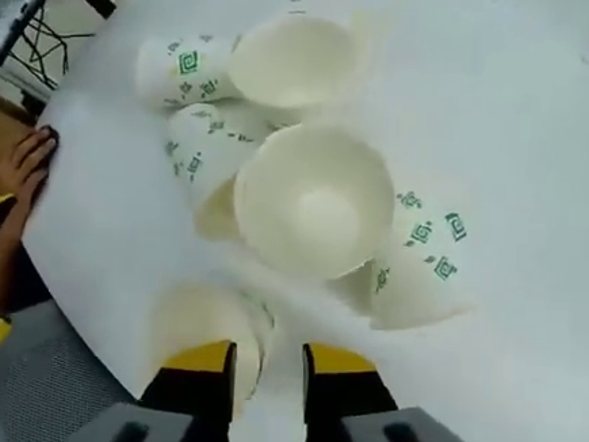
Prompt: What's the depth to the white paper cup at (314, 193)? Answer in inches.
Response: 5.5 inches

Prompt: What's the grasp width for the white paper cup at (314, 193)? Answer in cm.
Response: 7.1 centimetres

